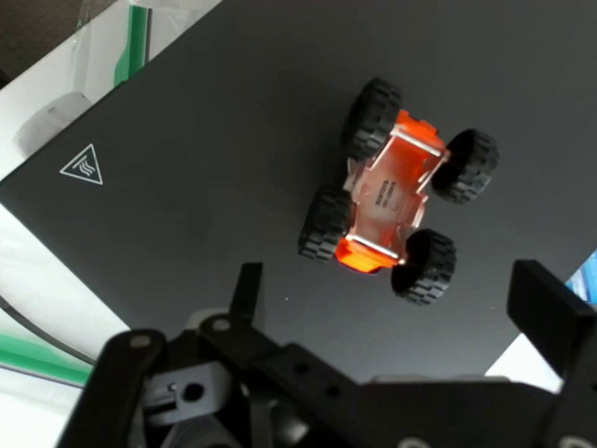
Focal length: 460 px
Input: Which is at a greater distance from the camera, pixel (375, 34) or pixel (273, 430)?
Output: Pixel (375, 34).
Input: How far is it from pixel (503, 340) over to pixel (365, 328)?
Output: Roughly 6.7 cm.
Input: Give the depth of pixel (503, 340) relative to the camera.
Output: Roughly 21.1 cm.
